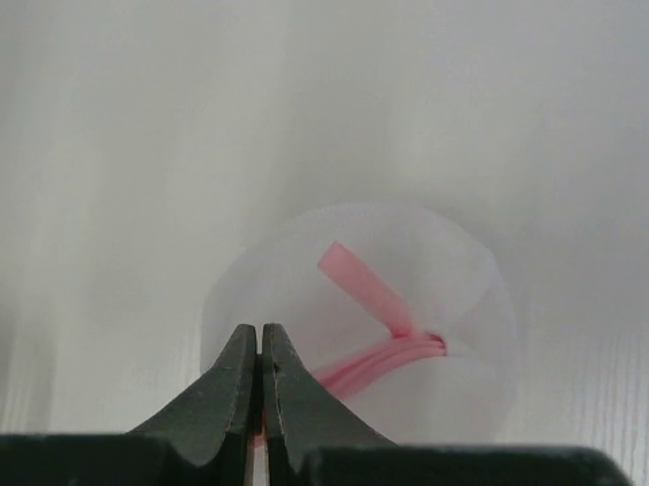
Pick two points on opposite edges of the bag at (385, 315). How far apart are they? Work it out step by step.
Actual size ≈ 18.4 cm
Edge pixels: (237, 260), (517, 364)
Size in the image = √((517 - 237)² + (364 - 260)²) = 299 px
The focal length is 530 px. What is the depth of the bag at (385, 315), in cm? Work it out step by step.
Distance = focal length × actual size / size in the image = 530 × 18.4 / 299 = 32.6 cm
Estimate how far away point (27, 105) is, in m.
0.47
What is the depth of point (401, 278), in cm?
31.7
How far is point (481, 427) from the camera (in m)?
0.29
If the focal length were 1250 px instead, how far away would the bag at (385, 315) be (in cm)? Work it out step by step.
Distance = focal length × actual size / size in the image = 1250 × 18.4 / 299 = 76.9 cm
